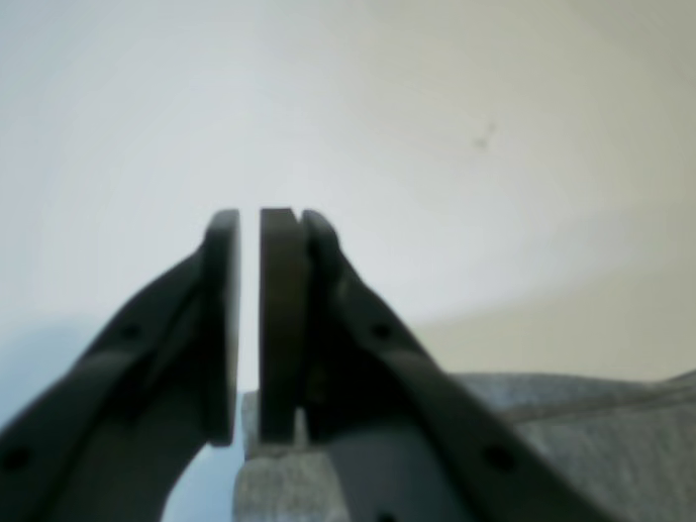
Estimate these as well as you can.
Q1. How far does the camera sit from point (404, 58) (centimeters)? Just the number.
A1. 24.9

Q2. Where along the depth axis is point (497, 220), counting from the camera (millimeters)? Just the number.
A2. 218

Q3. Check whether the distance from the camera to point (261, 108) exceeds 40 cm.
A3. no

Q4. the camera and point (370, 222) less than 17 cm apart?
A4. no

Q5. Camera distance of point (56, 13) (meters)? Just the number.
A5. 0.306

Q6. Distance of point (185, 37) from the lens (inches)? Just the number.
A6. 11.0

